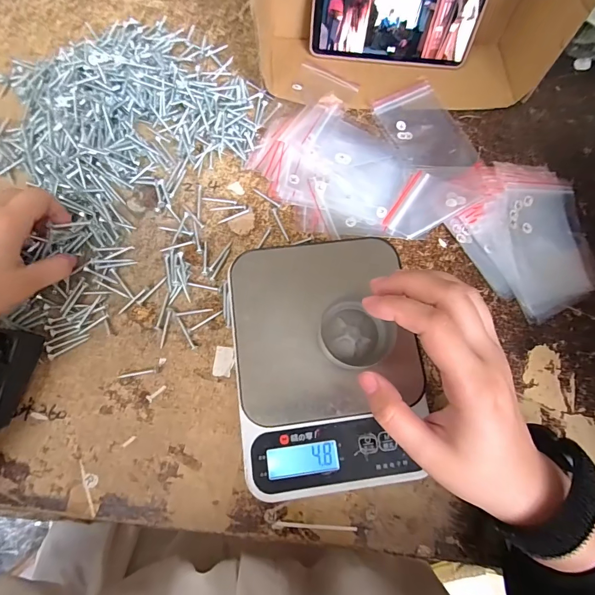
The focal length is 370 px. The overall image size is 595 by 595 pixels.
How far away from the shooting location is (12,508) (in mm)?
273

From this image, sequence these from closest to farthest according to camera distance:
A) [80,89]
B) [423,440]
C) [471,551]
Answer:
1. [423,440]
2. [471,551]
3. [80,89]

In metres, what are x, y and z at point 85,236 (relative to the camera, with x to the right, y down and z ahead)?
(-0.187, -0.053, 0.323)

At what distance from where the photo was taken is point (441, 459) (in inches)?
7.74

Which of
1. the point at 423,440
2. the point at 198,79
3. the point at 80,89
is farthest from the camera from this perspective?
the point at 198,79

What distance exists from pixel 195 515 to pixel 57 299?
0.210m

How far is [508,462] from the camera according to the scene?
7.64 inches

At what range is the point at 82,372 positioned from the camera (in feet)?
0.995

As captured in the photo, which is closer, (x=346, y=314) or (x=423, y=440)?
(x=423, y=440)

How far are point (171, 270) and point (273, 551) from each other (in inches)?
11.03

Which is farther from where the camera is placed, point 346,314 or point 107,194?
point 107,194

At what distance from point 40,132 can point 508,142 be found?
0.465 meters

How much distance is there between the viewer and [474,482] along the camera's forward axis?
0.194 metres

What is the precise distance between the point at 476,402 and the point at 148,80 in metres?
0.385

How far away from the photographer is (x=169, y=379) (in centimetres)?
30.4

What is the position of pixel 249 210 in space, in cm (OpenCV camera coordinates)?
(-4.6, -8.2, 34.7)

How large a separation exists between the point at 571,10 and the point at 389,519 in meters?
0.452

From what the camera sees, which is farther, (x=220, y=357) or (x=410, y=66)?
(x=410, y=66)

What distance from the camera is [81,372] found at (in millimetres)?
303

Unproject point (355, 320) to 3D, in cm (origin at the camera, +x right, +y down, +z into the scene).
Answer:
(4.5, 1.8, 28.5)

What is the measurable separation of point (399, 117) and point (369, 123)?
0.032m

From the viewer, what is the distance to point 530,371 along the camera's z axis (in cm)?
32.1

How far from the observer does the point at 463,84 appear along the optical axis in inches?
15.50
